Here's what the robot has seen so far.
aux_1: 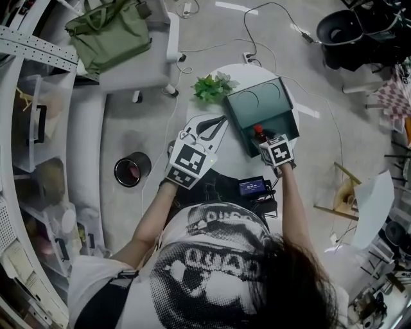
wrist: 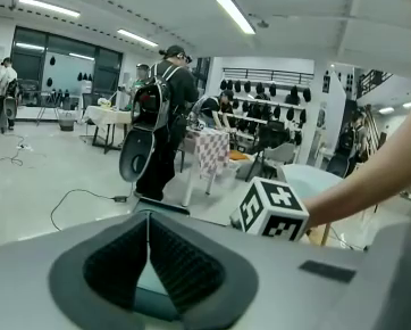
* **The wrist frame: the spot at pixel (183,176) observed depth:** 2.5 m
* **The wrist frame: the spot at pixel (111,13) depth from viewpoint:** 2.1 m
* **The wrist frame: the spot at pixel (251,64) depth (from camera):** 6.5 m
